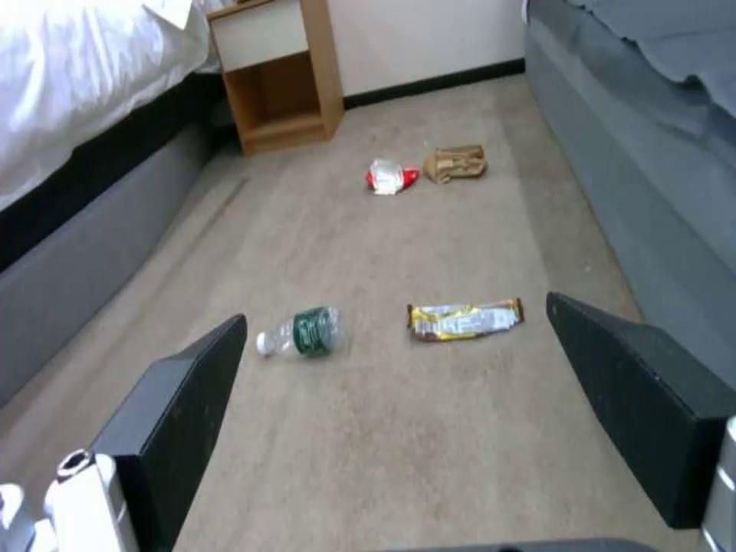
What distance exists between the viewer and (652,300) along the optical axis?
1.823ft

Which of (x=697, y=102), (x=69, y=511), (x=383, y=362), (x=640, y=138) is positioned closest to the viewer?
(x=69, y=511)

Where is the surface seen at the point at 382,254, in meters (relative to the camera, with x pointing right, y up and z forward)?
(0.036, 0.031, 0.896)

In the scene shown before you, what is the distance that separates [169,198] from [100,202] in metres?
0.314

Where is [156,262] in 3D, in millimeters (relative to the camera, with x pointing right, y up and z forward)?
(-636, 21, 1135)

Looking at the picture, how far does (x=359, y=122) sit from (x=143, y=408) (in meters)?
1.645

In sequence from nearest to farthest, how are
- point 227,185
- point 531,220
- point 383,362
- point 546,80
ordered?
point 383,362
point 531,220
point 546,80
point 227,185

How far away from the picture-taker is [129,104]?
1091 mm

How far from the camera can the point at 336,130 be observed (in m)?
1.628

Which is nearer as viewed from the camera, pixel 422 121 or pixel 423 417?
pixel 423 417

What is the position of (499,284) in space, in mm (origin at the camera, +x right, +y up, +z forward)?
(256, -19, 734)

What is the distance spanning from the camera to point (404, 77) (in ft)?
5.666

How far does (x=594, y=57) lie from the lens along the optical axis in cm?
66.5

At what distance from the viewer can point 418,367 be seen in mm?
635

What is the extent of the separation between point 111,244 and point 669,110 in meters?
1.222

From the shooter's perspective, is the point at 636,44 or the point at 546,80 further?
the point at 546,80

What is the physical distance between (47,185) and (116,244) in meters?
0.199

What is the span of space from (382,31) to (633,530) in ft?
5.307

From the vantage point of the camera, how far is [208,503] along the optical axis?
546 mm

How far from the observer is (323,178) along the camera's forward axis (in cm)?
129.8

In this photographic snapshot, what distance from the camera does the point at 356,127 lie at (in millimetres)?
1603

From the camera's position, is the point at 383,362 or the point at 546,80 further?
the point at 546,80

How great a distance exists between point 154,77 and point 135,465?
136.9 centimetres
